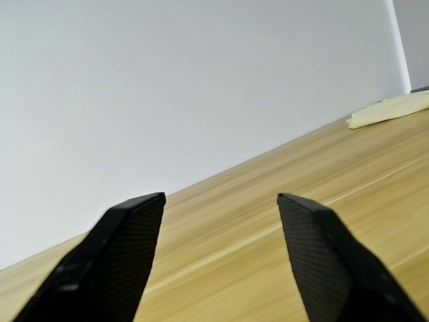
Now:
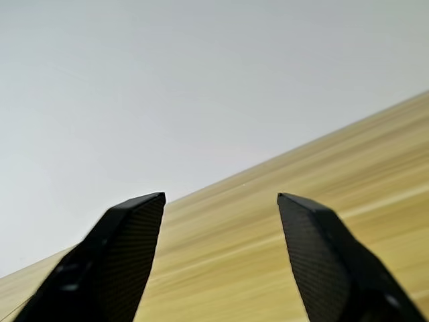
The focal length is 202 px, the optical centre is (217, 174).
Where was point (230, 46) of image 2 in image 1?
[113, 91]
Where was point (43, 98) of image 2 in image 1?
out of view
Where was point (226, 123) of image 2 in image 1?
[112, 165]
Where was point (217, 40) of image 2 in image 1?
[98, 83]
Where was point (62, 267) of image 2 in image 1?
on the gripper
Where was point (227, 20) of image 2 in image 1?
[109, 67]
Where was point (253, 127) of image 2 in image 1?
[142, 169]
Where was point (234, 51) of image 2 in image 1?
[117, 97]
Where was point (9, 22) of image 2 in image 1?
out of view
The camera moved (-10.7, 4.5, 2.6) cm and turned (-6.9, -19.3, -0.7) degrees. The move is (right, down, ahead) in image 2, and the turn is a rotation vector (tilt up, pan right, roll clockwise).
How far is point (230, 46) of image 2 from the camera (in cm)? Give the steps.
Same point in image 1: (113, 91)
Lens distortion: small
Without the rotation = (113, 91) rotated by (6.9, 19.3, 0.7) degrees = (187, 71)
Parallax in x = 187 - 230 = -43 px
Pixels from centre = 187 - 217 = -30 px
Depth = (focal length * move right - pixels from centre * move ahead) / parallax = (202 * (-10.7) - (-30) * 2.6) / (-43) = (-2161.4 - (-78)) / (-43) = -2083.4 / (-43) = 48.5 cm
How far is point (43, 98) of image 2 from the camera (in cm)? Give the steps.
Same point in image 1: out of view, so can't triangulate
Depth by eye: about 54.7 cm
